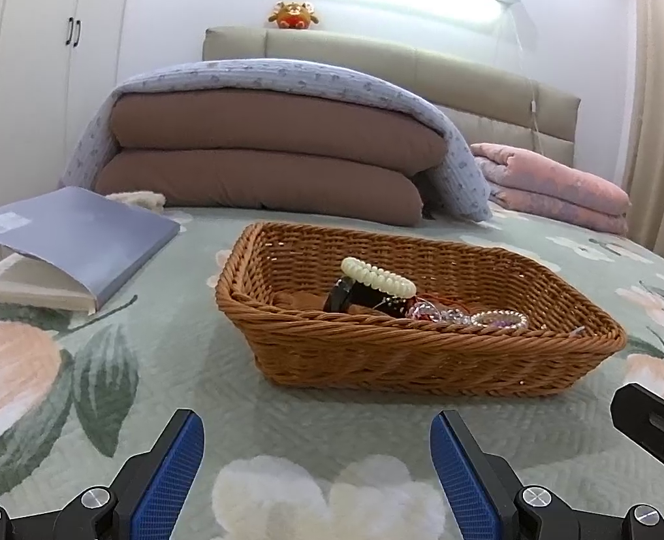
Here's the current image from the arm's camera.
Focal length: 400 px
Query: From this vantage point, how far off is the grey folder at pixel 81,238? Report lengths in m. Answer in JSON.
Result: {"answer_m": 0.351}
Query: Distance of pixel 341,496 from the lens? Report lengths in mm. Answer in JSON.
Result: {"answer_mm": 168}
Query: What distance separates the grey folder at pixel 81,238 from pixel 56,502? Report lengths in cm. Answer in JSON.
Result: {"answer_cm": 29.0}
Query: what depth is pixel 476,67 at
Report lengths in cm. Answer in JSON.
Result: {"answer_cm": 167.2}
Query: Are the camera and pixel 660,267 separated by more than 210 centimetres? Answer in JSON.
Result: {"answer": false}
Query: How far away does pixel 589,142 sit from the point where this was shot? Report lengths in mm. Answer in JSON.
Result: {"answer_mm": 1924}
